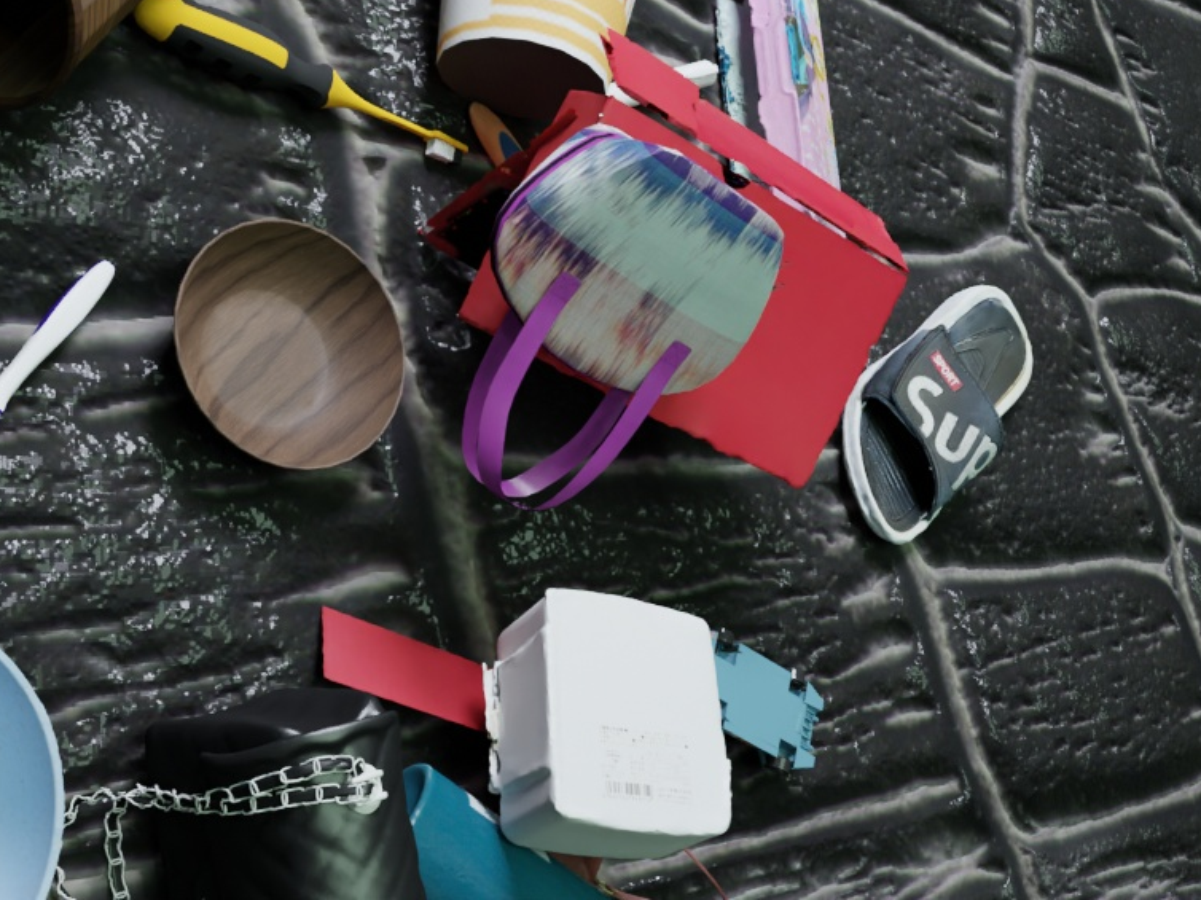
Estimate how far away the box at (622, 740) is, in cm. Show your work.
Opposite edges: (606, 594), (606, 859)
True span: about 12.3 cm
Apparent span = 859 - 594 = 265 px
Focal length: about 1460 px
Depth = focal length * true span / apparent span = 1460 * 12.3 / 265 = 67.8 cm
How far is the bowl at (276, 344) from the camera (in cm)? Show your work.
Opposite edges: (285, 219), (285, 469)
True span: about 11.7 cm
Apparent span = 469 - 219 = 250 px
Depth = focal length * true span / apparent span = 1460 * 11.7 / 250 = 68.3 cm
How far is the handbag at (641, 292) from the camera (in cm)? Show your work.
Opposite edges: (700, 165), (486, 487)
True span: about 17.4 cm
Apparent span = sqrt((700 - 486)^2 + (487 - 165)^2) = 387 px
Depth = focal length * true span / apparent span = 1460 * 17.4 / 387 = 65.6 cm
